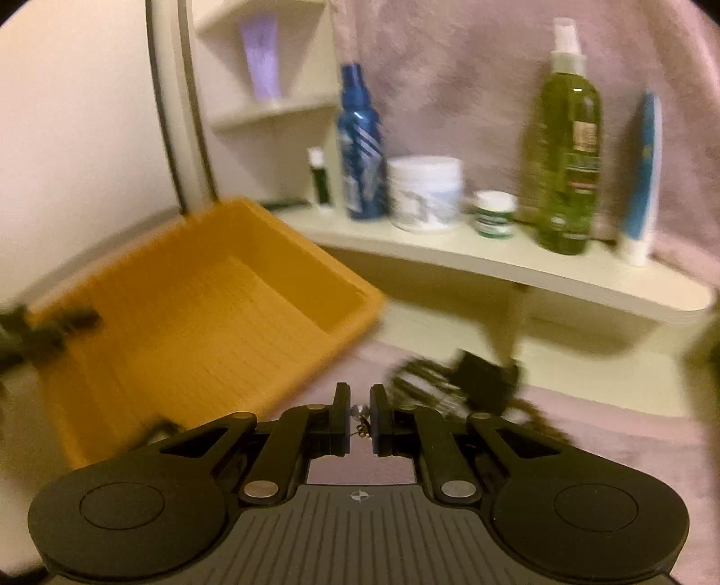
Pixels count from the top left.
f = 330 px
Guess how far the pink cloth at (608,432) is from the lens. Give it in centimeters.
18.8 cm.
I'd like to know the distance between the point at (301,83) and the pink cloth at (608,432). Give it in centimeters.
46.4 cm.
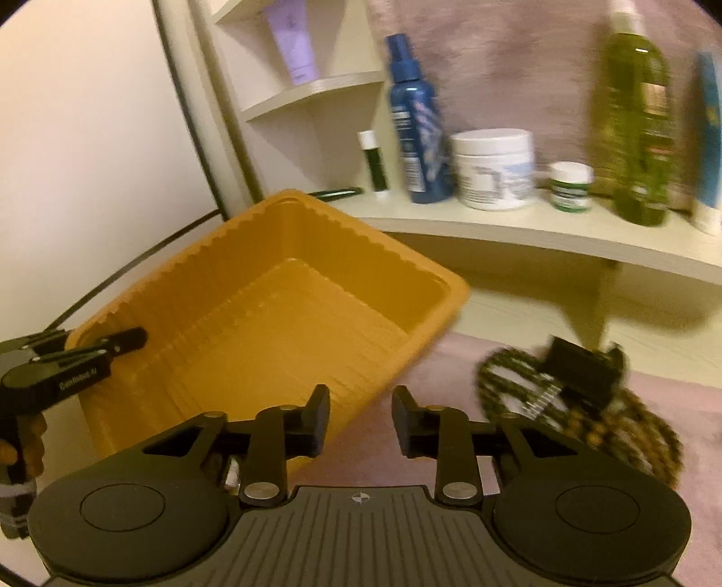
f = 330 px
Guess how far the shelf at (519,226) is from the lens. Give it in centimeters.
21.1 cm.
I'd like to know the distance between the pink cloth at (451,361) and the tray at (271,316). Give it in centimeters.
17.0 cm.
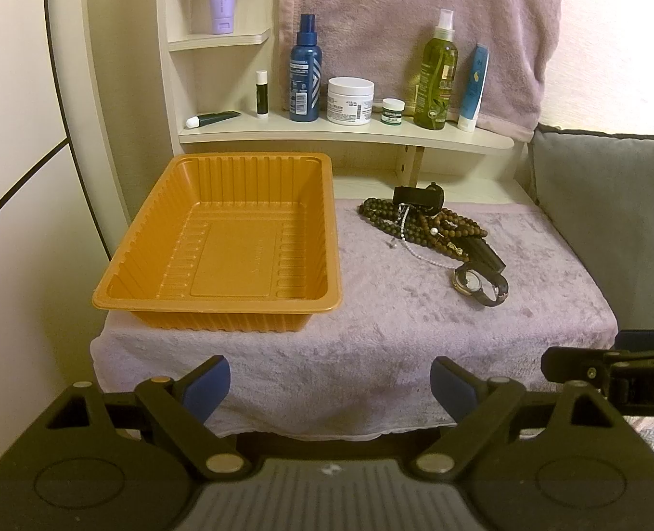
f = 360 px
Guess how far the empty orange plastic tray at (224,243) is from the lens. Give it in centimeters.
42.3 cm.
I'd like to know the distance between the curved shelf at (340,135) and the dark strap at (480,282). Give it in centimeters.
26.0 cm.
